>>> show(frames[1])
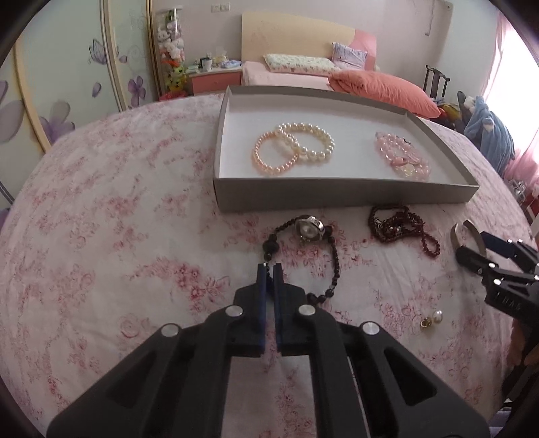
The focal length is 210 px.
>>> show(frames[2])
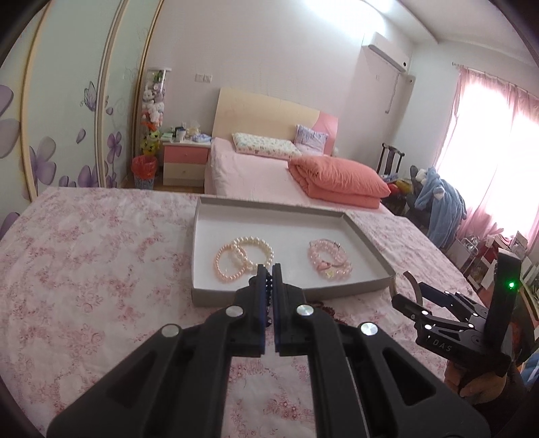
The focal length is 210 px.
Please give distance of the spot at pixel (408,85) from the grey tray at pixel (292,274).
3689mm.
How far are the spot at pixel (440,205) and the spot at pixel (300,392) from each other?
2105mm.
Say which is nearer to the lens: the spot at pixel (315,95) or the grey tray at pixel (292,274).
The grey tray at pixel (292,274).
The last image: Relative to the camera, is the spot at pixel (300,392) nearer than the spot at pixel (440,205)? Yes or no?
Yes.
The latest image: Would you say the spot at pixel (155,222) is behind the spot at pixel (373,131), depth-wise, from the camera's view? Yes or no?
No.
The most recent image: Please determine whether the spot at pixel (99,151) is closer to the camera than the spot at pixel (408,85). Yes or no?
Yes.
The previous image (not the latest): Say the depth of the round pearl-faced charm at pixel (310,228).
146mm.
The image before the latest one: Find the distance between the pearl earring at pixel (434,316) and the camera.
106mm.
